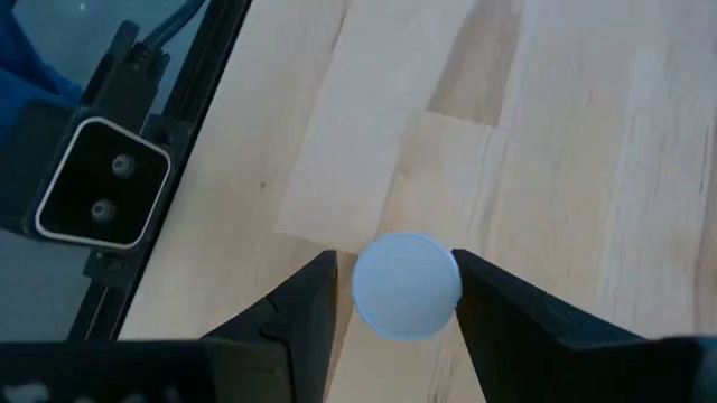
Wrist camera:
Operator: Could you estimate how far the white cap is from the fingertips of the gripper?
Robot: From the end effector fingertips to the white cap it is 2.0cm.
